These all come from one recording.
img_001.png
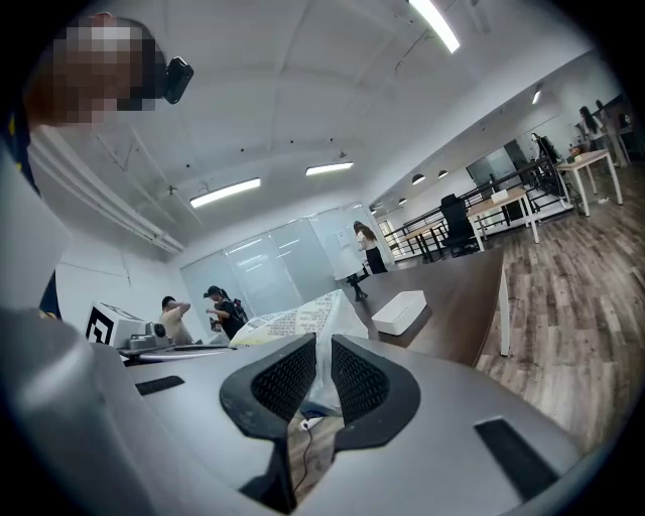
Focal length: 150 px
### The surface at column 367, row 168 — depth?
around 4.1 m

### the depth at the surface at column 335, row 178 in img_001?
around 4.3 m

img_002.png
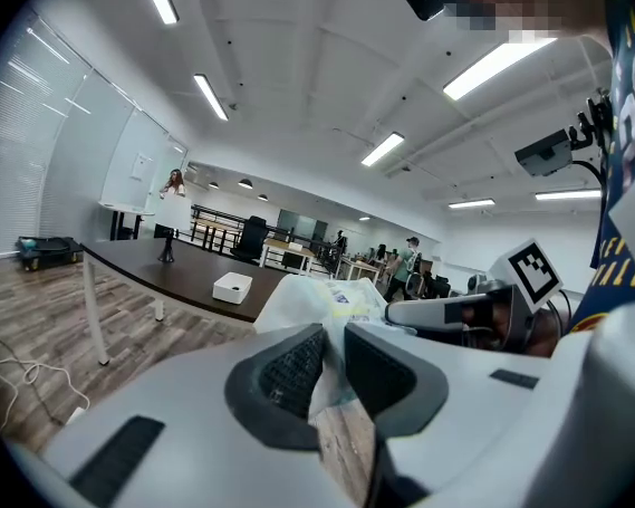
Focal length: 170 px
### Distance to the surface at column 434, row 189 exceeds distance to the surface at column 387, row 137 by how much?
around 1.9 m

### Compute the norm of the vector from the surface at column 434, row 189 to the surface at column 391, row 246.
around 2.4 m

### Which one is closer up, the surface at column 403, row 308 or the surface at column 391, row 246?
the surface at column 403, row 308

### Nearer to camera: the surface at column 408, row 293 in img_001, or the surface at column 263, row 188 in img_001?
the surface at column 408, row 293 in img_001

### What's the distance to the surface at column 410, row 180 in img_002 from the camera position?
around 4.0 m

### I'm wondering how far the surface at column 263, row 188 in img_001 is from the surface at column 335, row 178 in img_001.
around 2.2 m

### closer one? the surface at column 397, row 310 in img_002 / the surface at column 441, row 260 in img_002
the surface at column 397, row 310 in img_002

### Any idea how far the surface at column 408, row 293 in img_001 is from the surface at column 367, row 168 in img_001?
around 4.6 m

